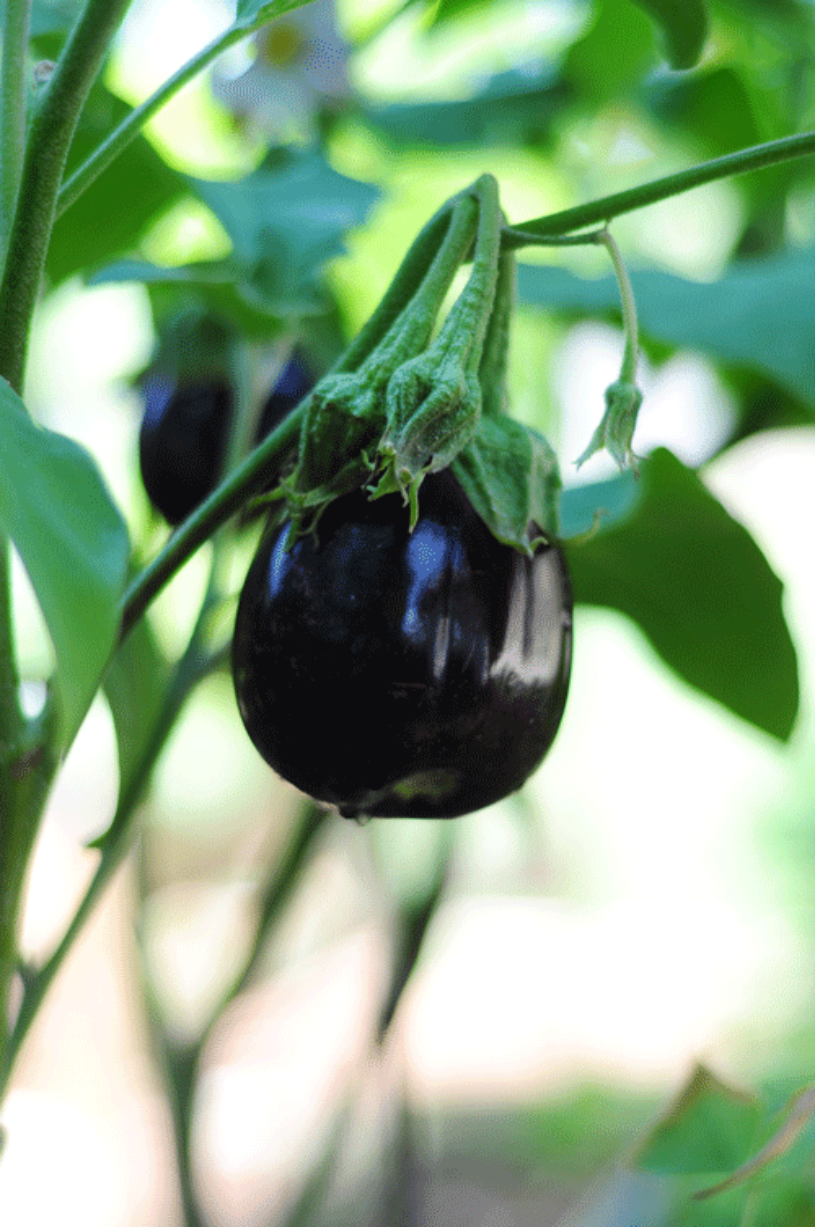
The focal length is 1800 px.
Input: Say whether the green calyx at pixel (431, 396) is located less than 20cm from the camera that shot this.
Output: No
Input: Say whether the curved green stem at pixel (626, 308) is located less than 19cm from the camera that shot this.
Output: No
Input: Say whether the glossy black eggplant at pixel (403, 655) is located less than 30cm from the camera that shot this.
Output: No
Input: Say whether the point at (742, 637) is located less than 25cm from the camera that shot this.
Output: No
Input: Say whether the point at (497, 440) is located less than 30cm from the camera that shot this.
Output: No
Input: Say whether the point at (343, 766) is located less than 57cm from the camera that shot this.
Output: Yes
